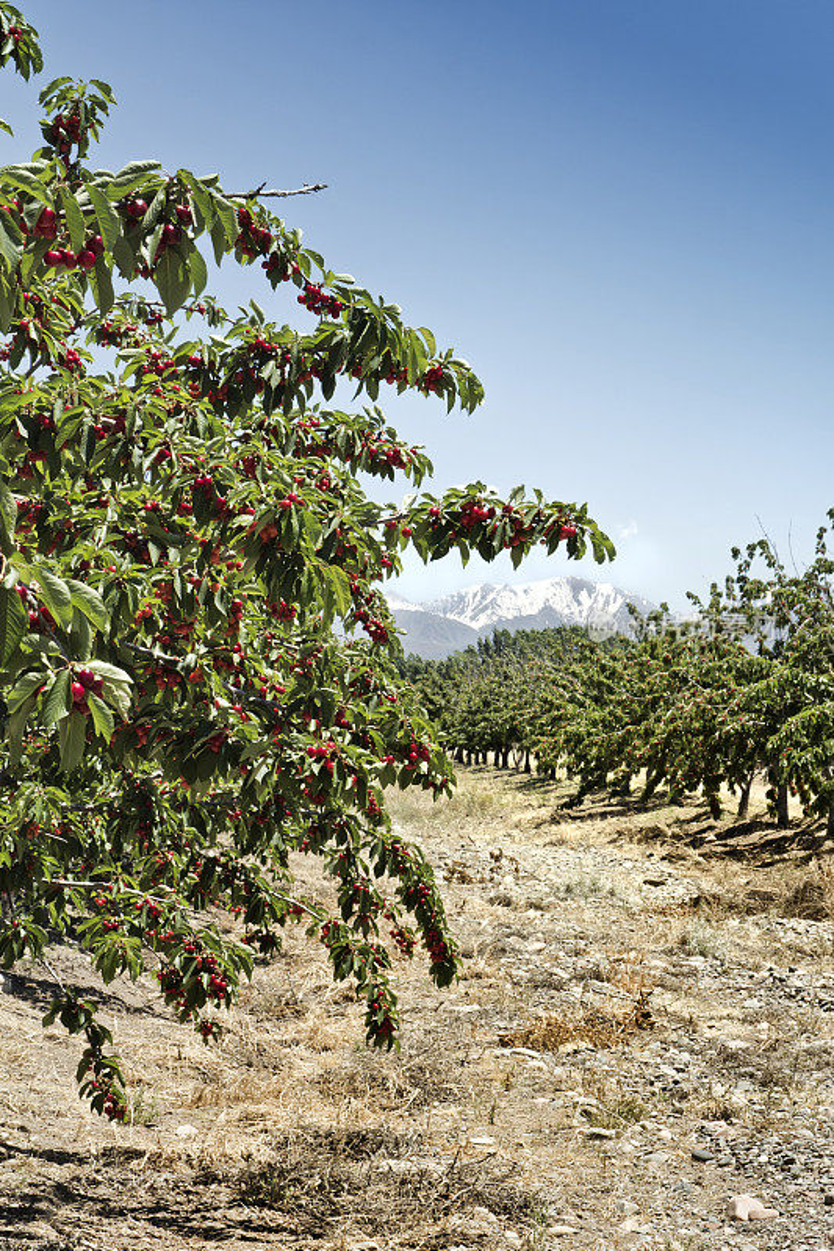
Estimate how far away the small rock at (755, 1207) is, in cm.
560.5
